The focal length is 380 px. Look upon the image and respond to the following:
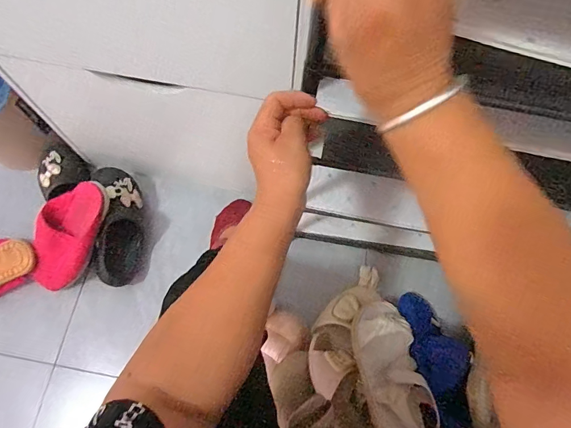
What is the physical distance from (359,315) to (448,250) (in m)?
0.514

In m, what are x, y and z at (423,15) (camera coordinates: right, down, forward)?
(0.075, -0.107, 0.208)

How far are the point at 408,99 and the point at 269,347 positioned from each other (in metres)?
0.596

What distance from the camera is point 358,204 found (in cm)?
68.9

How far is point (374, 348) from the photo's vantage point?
66.4cm

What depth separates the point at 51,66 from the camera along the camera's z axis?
70.2 centimetres

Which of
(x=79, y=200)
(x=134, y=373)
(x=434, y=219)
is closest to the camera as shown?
(x=434, y=219)

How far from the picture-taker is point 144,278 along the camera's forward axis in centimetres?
86.6

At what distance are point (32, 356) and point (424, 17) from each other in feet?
3.059

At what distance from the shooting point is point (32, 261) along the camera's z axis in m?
0.802

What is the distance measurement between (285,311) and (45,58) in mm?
652

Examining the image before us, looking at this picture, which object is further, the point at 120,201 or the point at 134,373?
the point at 120,201

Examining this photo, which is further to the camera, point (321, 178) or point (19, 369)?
point (19, 369)

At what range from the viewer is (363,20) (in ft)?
0.684

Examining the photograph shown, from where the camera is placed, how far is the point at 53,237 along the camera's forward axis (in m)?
0.794

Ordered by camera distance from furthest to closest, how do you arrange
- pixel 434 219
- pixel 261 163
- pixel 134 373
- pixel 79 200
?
pixel 79 200 > pixel 261 163 > pixel 134 373 > pixel 434 219

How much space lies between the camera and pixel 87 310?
823mm

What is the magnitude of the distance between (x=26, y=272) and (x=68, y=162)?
0.262 metres

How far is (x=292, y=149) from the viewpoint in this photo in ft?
1.134

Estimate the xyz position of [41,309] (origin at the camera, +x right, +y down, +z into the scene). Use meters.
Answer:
(-0.515, 0.201, 0.811)

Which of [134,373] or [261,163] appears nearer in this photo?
[134,373]

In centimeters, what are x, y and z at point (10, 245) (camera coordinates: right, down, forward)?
(-55.8, 6.4, 78.0)

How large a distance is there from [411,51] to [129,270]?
2.582ft
